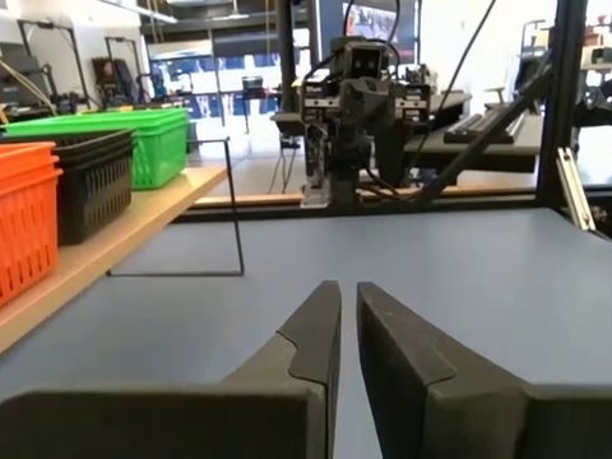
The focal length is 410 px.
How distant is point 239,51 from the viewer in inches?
177.28

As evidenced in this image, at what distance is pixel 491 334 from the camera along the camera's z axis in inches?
15.75

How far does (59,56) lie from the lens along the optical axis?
4.38 metres

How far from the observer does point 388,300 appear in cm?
9.2

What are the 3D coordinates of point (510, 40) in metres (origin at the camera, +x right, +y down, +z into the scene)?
(1.859, -1.720, 3.726)

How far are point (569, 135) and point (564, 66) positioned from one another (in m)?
0.11

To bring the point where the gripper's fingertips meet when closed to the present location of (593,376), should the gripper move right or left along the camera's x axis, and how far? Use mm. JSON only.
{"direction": "right", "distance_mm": 228}

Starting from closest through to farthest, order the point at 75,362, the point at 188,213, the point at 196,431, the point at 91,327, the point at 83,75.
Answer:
the point at 196,431 → the point at 75,362 → the point at 91,327 → the point at 188,213 → the point at 83,75

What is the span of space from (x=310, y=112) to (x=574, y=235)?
42.9 cm

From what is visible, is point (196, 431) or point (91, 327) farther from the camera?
point (91, 327)

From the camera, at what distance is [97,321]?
1.552ft

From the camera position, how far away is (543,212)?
0.71 meters

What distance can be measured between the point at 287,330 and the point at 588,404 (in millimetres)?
50

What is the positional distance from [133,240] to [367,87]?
14.58 inches

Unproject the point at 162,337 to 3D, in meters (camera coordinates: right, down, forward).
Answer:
(-0.152, 0.114, 0.436)

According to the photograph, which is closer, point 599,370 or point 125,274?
point 599,370

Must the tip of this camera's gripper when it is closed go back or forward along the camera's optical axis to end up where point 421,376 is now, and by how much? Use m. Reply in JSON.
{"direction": "back", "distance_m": 0.049}

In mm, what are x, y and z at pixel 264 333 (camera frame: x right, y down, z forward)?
(-43, 108, 430)

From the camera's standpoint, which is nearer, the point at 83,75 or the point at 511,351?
the point at 511,351

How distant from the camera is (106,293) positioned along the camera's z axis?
1.762ft

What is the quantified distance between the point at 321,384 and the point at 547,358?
1.244 feet

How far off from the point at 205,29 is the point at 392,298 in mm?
4998

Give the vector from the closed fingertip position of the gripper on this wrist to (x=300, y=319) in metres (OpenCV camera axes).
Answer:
(-0.012, -0.002, -0.027)

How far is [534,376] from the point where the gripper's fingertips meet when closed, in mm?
311

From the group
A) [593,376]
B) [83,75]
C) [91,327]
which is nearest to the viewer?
[593,376]

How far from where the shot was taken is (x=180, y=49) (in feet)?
14.76

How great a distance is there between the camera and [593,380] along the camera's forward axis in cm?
33.2
